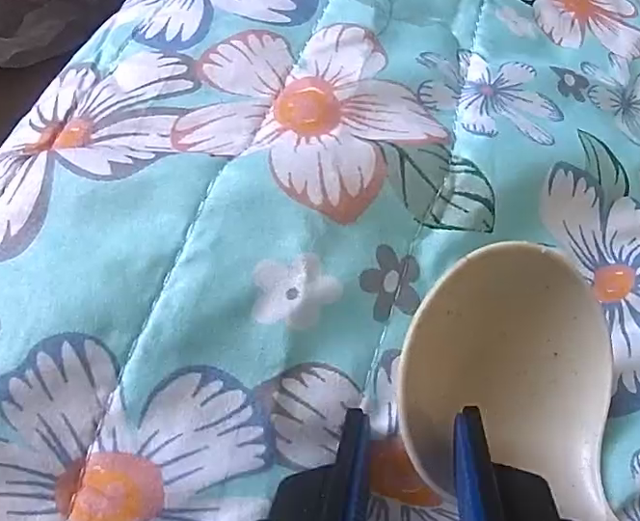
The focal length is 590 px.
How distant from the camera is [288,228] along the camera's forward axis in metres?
0.13

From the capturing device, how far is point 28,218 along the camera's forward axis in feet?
0.40

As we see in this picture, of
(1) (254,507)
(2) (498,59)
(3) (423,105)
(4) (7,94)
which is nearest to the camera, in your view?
(1) (254,507)

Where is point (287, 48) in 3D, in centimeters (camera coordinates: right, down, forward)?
(-1.0, -6.0, 16.2)

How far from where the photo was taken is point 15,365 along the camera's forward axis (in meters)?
0.11

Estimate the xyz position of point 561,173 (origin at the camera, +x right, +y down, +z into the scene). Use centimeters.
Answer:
(6.9, -2.6, 16.1)

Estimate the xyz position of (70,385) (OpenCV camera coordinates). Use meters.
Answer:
(-0.050, 0.024, 0.109)

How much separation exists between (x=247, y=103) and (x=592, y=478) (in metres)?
0.12

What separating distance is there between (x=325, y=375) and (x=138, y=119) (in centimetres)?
7.9

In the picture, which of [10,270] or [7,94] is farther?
[7,94]

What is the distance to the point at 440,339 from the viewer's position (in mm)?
113

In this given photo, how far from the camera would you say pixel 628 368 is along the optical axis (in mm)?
141

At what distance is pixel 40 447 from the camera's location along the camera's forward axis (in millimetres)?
102

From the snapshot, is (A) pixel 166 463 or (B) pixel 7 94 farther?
(B) pixel 7 94

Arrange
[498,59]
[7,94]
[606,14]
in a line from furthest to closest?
[7,94], [606,14], [498,59]

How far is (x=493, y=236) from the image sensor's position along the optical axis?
5.80 inches

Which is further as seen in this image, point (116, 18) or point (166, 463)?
point (116, 18)

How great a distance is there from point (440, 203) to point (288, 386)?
60 millimetres

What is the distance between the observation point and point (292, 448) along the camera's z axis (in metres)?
0.11

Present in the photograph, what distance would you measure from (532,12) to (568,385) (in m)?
0.16

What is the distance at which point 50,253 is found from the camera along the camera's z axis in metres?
0.12

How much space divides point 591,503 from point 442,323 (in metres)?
0.05

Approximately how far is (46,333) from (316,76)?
9.5 centimetres
